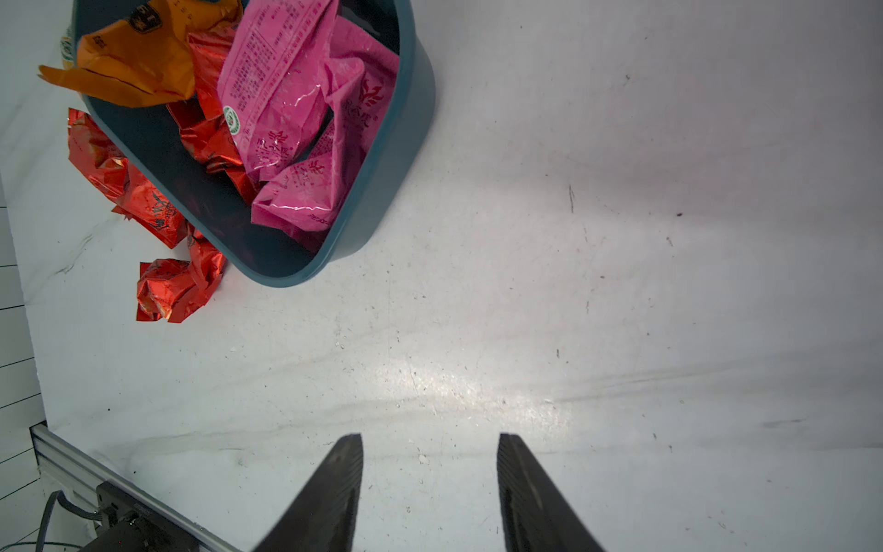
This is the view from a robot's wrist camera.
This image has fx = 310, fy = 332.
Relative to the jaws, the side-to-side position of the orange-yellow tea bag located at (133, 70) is 17.5 centimetres left.
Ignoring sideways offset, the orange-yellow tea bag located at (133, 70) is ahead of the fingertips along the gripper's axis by 14.5 centimetres.
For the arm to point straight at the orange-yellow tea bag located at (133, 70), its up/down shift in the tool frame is 10.8 centimetres up.
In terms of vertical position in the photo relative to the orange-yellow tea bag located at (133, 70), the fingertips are further down.
